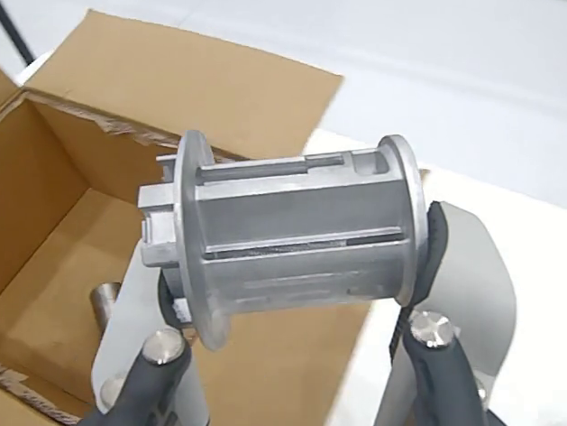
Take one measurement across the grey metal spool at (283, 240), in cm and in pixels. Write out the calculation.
True size: about 6.6 cm
Endpoints: (141, 240), (426, 240)
Apparent size = 426 - 141 = 285 px
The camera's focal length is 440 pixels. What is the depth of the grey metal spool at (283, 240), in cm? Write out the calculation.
Depth = focal length * true size / apparent size = 440 * 6.6 / 285 = 10.2 cm
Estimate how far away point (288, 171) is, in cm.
11.1
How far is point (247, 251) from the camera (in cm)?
10.4
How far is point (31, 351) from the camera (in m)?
0.435
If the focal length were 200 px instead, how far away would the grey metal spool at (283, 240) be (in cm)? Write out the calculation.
Depth = focal length * true size / apparent size = 200 * 6.6 / 285 = 4.6 cm
